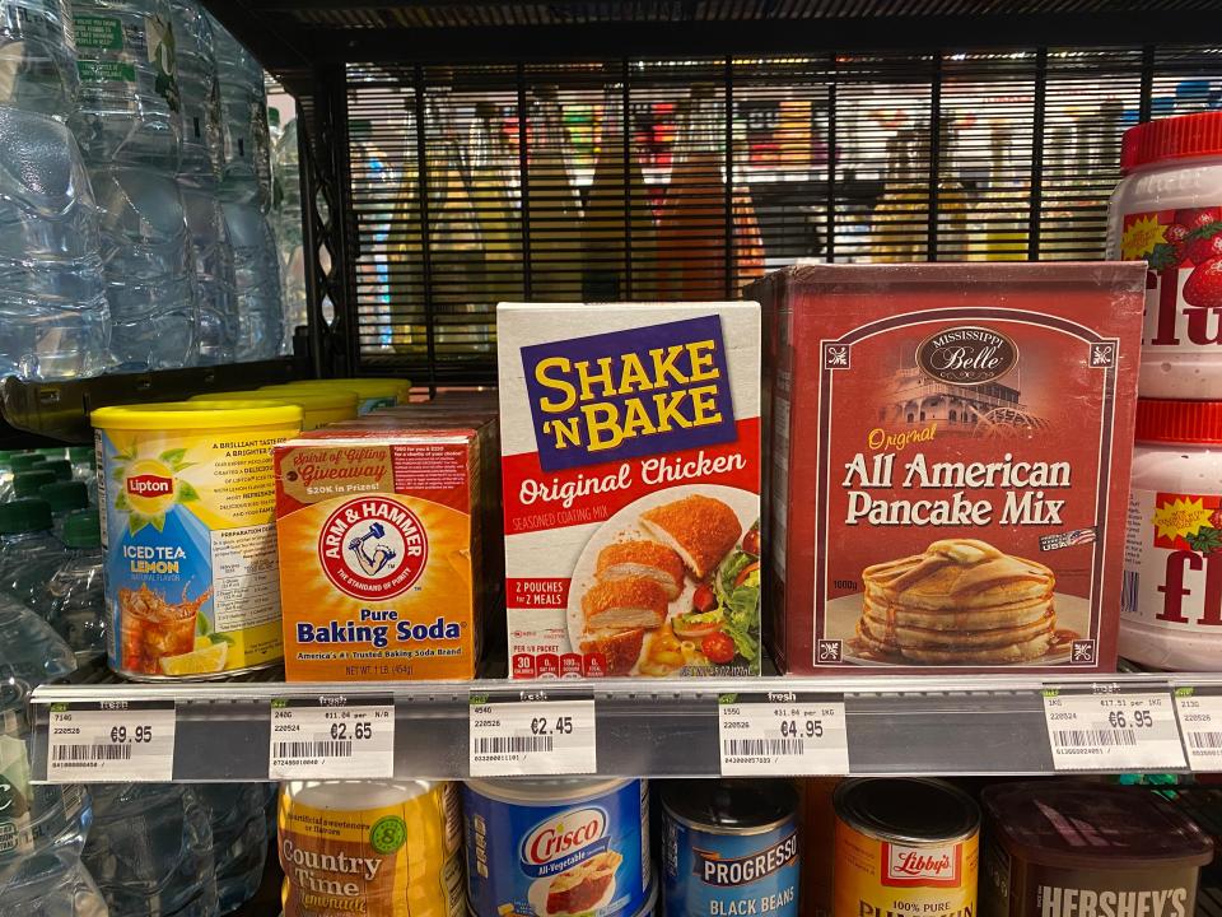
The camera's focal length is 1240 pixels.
the lipton iced tea canister at pixel (190,534) distance to camera - 608 millimetres
the price tag at pixel (1113,731) observed depth - 586 millimetres
the yellow plastic lid at pixel (199,414) depth - 600 millimetres
